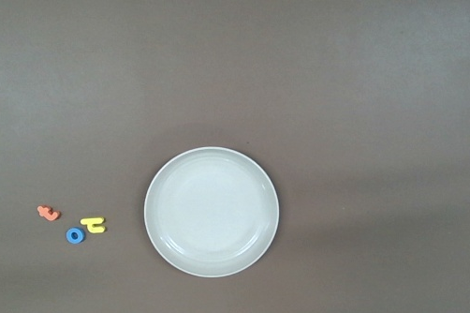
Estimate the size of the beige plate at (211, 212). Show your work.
Actual size ≈ 20.0 cm
Edge pixels: (143, 212), (279, 212)
Size in pixels = 279 - 143 = 136 px
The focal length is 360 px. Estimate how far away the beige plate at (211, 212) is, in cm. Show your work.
Depth = focal length × actual size / size in pixels = 360 × 20.0 / 136 = 52.9 cm
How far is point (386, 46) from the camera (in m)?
0.514
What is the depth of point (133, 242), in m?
0.565
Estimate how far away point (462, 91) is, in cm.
52.9
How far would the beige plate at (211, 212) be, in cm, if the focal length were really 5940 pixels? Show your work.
Depth = focal length × actual size / size in pixels = 5940 × 20.0 / 136 = 873.5 cm
